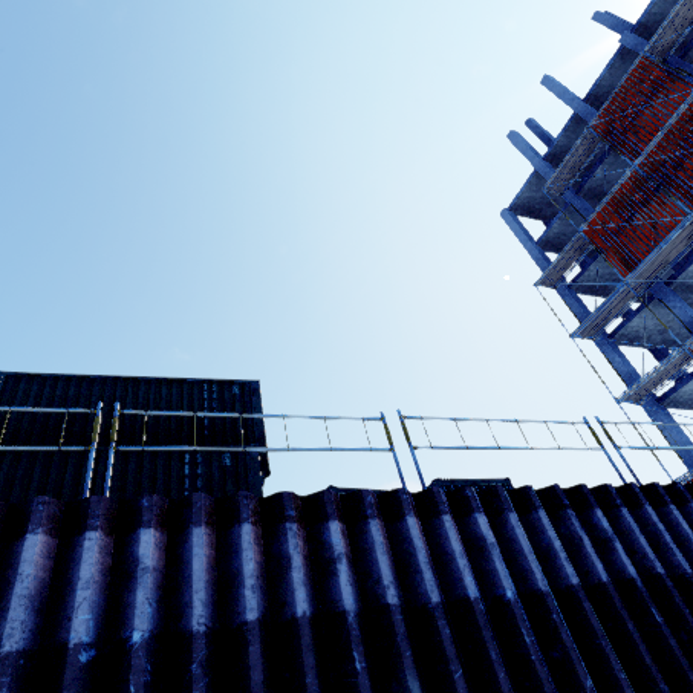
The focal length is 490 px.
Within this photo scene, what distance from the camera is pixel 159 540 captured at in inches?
197

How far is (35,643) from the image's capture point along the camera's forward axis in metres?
4.20

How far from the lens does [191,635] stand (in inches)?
180

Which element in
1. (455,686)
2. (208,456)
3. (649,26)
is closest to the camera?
(455,686)

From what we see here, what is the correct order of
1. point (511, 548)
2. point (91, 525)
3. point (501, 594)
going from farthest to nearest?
1. point (511, 548)
2. point (501, 594)
3. point (91, 525)

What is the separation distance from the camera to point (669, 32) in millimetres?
23169

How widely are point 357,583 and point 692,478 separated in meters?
21.3

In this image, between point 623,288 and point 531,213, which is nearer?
point 623,288

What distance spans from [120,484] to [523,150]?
109ft

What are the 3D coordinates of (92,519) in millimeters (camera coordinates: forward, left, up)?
(4802, 2492, -1653)

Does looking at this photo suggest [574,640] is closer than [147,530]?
No

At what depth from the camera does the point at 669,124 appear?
22.5 meters

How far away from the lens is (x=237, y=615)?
4.88m

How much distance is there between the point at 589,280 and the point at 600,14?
63.5 feet

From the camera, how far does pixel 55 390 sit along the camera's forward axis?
10785 mm

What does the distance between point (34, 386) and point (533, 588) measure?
10.4 metres

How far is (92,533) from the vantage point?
4731mm

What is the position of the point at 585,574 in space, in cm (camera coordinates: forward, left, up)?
(680, -295, -280)

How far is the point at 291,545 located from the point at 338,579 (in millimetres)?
588

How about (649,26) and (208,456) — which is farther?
(649,26)

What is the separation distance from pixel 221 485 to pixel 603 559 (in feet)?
20.3

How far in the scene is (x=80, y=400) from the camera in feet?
35.6

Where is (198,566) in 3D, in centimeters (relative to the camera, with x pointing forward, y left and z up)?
(493, 147, -210)
